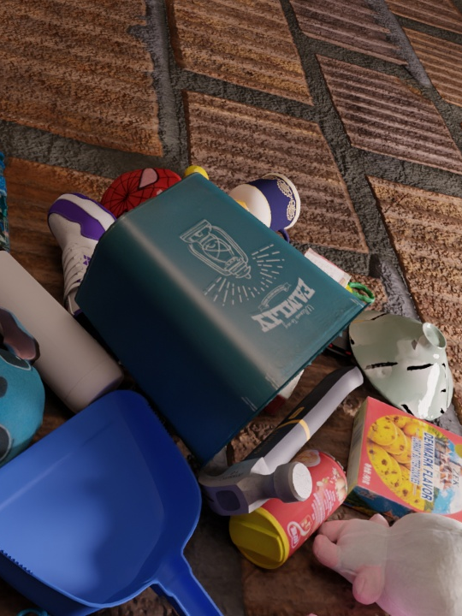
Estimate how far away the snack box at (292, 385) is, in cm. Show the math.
Endpoints: (313, 249), (272, 413)
Actual span ≈ 21.7 cm
Apparent span = sqrt((313 - 272)^2 + (413 - 249)^2) = 169 px
Focal length ≈ 790 px
Distance = focal length * actual span / apparent span = 790 * 21.7 / 169 = 101.4 cm
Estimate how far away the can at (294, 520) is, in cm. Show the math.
Endpoints: (242, 554), (339, 463)
Actual span ≈ 13.3 cm
Apparent span = sqrt((339 - 242)^2 + (554 - 463)^2) = 133 px
Distance = focal length * actual span / apparent span = 790 * 13.3 / 133 = 79.0 cm
